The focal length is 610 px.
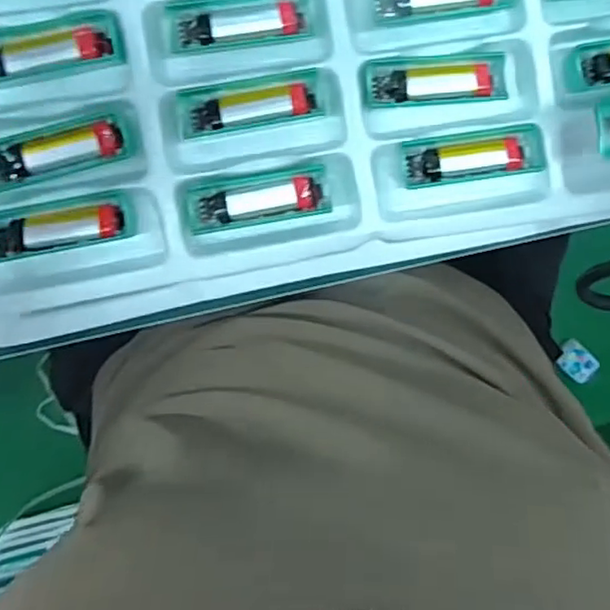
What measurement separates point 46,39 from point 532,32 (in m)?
0.269

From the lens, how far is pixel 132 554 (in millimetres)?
253

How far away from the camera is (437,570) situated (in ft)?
0.848

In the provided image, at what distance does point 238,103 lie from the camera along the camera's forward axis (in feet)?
1.092

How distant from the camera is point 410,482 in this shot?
281mm

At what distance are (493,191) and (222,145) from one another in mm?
160

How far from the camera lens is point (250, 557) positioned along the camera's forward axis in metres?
0.259

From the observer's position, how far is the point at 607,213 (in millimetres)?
372

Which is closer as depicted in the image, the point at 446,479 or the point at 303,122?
the point at 446,479

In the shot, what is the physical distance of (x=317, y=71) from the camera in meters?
0.331

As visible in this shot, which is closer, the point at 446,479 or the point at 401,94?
the point at 446,479

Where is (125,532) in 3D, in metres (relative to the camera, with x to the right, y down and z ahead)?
(-0.065, 0.080, 0.259)

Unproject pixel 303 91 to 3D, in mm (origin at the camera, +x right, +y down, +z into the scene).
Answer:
(-1, -122, 332)

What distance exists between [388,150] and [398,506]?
0.621 ft

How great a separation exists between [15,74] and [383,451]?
0.893ft

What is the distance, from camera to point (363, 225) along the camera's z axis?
346mm

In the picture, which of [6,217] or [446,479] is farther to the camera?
[6,217]

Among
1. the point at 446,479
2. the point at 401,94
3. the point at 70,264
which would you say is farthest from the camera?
the point at 70,264

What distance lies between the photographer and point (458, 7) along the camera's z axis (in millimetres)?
317

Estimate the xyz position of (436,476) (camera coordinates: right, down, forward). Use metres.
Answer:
(0.059, 0.072, 0.283)

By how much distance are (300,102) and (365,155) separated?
48 mm

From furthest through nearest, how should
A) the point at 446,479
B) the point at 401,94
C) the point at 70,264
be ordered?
the point at 70,264, the point at 401,94, the point at 446,479

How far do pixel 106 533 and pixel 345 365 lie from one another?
0.490 ft
